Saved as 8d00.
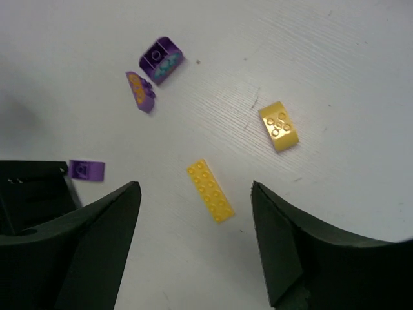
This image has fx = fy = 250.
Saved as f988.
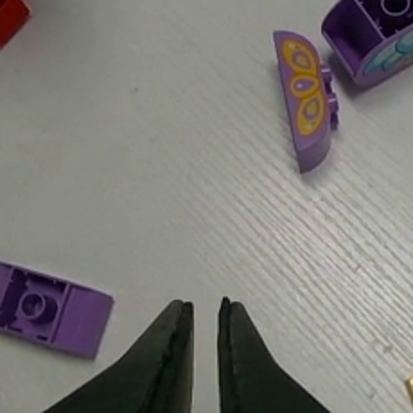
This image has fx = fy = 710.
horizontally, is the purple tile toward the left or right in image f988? Right
